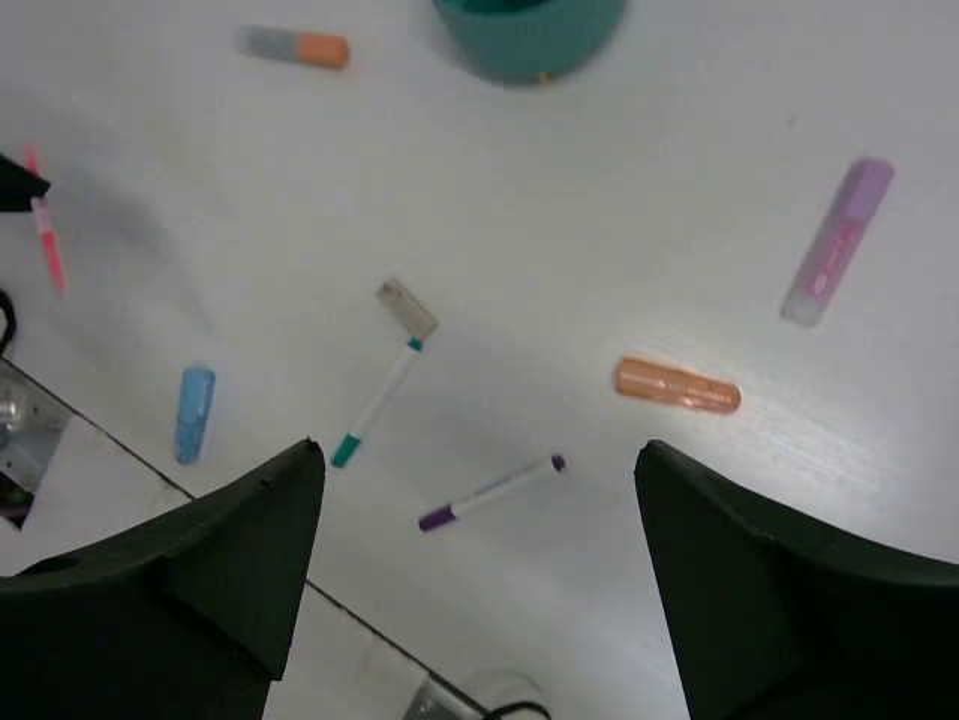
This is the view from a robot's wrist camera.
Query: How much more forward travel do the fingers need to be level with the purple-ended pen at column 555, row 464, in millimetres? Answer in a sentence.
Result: Projected onto the approach axis, the distance from the fingertips to the purple-ended pen at column 555, row 464 comes to 147 mm.
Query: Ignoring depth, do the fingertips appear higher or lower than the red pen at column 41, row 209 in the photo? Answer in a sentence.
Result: The fingertips are lower in the photo.
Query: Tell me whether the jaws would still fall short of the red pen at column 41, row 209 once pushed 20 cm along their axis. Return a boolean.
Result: true
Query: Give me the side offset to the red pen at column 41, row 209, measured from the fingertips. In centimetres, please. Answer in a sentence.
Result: The TCP must translate sideways to align with the red pen at column 41, row 209, by 29.8 cm to the left.
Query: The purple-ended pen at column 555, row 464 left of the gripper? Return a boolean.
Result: false
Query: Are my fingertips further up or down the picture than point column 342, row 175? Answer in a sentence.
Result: The fingertips are further down in the picture.
